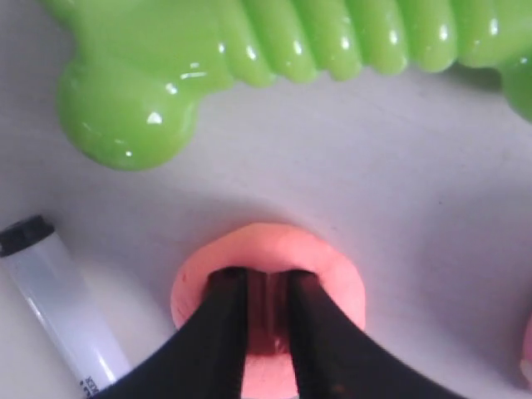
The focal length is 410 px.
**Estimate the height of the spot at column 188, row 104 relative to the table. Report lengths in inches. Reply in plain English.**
Relative to the table, the height of the spot at column 188, row 104 is 0.8 inches.

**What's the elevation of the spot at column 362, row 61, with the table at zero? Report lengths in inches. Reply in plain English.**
Measured up from the table, the spot at column 362, row 61 is at 0.7 inches.

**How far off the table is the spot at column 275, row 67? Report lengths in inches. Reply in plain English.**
Relative to the table, the height of the spot at column 275, row 67 is 0.7 inches.

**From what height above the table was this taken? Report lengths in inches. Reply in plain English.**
The camera is 4.4 inches above the table.

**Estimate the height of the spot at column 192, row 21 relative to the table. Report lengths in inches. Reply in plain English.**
The spot at column 192, row 21 is 1.0 inches above the table.

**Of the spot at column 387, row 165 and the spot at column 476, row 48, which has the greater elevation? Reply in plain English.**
The one that's higher is the spot at column 476, row 48.

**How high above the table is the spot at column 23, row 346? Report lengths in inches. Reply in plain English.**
The spot at column 23, row 346 is 0.0 inches above the table.

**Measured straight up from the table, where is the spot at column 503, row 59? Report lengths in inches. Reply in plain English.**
Measured up from the table, the spot at column 503, row 59 is at 0.7 inches.

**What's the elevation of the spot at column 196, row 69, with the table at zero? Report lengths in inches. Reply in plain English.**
Measured up from the table, the spot at column 196, row 69 is at 0.9 inches.

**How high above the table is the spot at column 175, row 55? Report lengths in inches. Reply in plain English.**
The spot at column 175, row 55 is 0.9 inches above the table.

